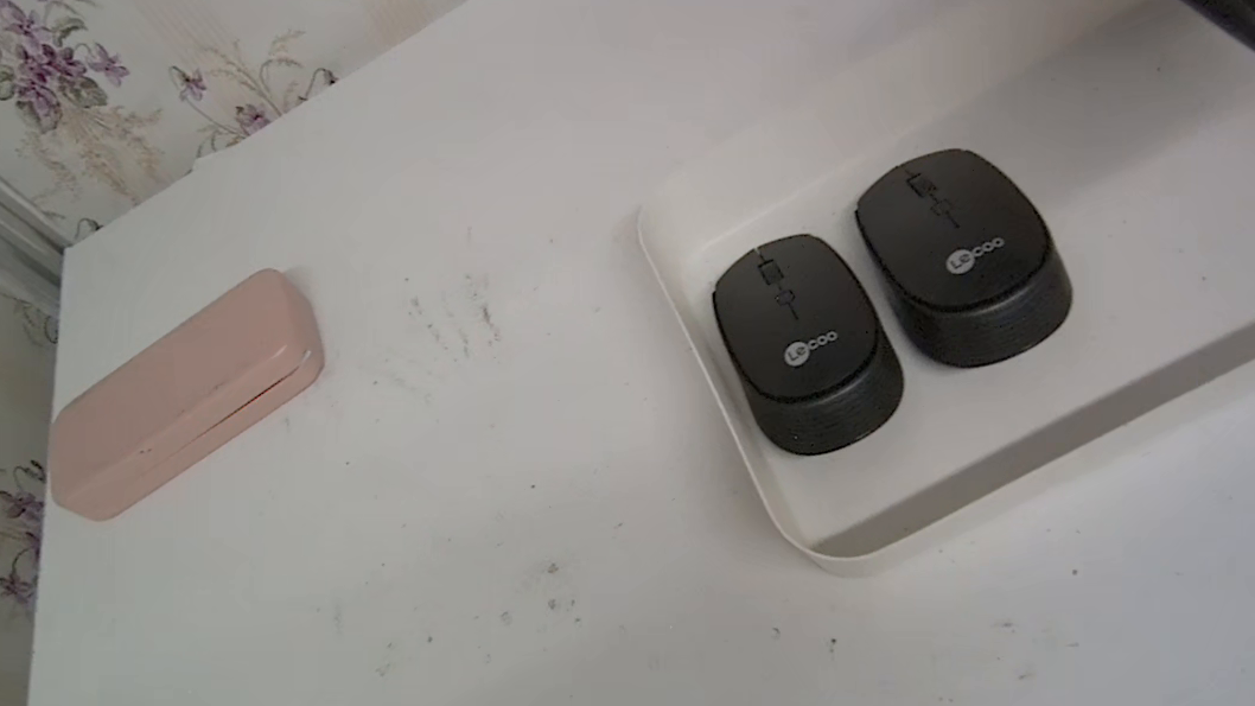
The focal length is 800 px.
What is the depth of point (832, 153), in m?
0.370
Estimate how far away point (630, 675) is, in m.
0.307
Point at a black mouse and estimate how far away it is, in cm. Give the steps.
Location: (807, 341)
Edges: (740, 373), (876, 313)
Size in pixels = √((876 - 740)² + (373 - 313)²) = 149 px
Actual size ≈ 5.5 cm
Distance = focal length · actual size / size in pixels = 800 · 5.5 / 149 = 29.5 cm
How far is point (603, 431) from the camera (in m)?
0.359
